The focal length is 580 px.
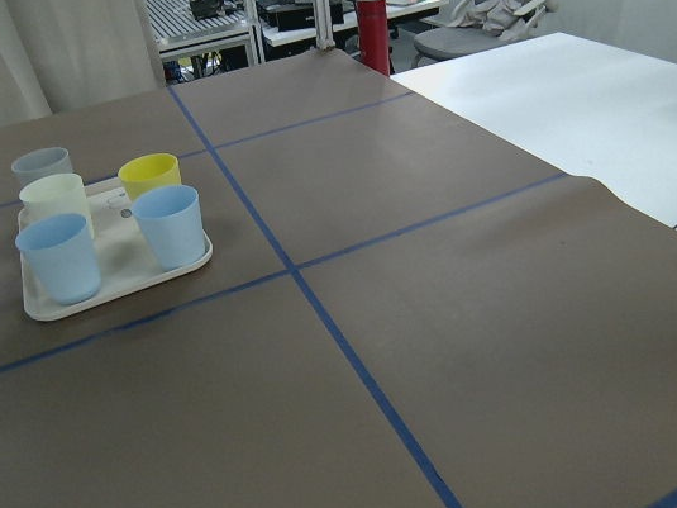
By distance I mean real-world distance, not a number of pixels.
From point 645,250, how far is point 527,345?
0.682 ft

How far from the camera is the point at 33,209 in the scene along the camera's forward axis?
704mm

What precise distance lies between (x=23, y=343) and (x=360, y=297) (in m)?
0.362

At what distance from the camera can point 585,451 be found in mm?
447

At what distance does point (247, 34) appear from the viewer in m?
1.910

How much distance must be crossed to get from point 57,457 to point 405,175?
560mm

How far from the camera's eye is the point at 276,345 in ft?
1.892

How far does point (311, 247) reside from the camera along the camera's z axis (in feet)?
2.334

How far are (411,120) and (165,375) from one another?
2.050ft

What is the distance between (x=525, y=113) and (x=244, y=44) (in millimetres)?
1077

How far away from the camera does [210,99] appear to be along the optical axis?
1.193m

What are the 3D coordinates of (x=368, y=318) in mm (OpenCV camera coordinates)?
(31, 66, 597)

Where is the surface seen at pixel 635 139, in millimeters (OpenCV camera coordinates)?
(541, -208, 1074)

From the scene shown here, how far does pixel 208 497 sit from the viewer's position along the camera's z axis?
44.7cm

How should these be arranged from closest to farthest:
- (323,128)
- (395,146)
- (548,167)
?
(548,167) < (395,146) < (323,128)

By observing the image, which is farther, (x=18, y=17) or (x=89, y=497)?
(x=18, y=17)

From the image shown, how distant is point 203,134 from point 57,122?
1.197 feet

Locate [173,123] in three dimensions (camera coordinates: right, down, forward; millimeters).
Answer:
(-314, -249, 1107)

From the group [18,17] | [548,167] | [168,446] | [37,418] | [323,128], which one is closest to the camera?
[168,446]

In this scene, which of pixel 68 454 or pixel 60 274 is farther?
pixel 60 274

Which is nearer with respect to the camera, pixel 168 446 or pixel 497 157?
pixel 168 446

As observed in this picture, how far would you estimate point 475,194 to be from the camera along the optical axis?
2.546 ft

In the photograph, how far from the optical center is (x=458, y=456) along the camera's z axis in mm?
455
